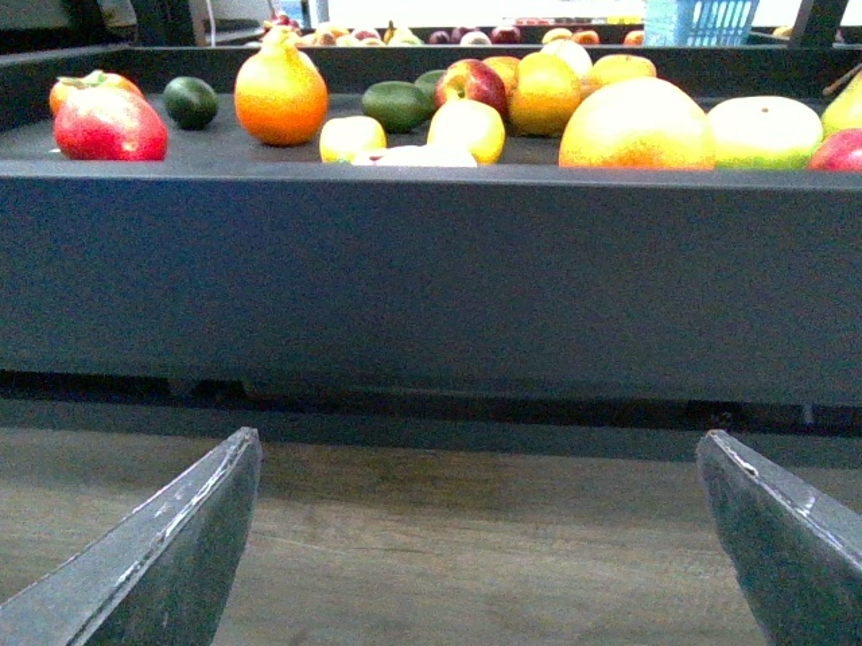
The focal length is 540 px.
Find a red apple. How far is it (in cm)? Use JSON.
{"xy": [468, 80], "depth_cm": 55.2}
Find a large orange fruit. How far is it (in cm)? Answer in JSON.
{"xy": [271, 113], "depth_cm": 52.7}
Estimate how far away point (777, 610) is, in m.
0.081
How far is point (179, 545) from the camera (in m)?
0.073
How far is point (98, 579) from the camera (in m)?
0.063
